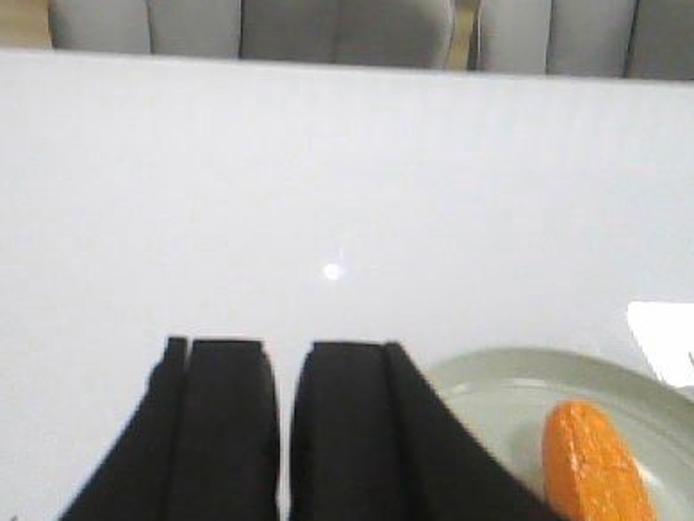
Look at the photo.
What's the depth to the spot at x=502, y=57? 44 inches.
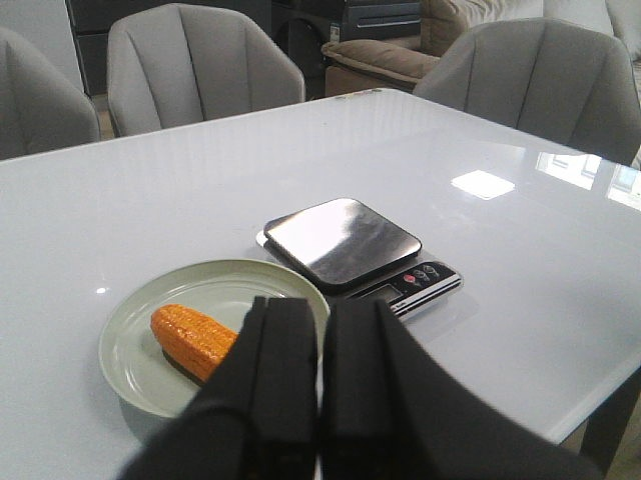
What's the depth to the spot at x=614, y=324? 19 inches.
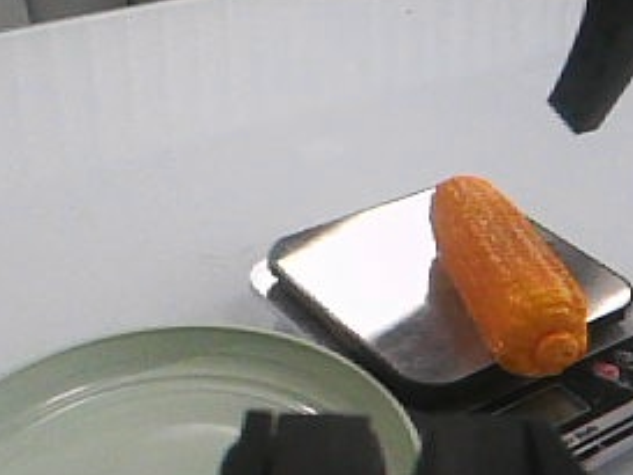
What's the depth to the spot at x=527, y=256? 19 inches.
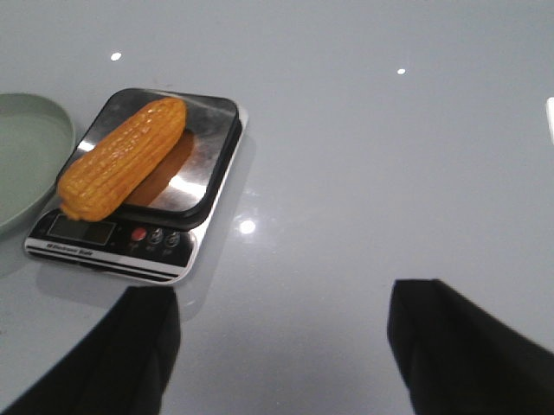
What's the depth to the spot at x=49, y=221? 14 inches.
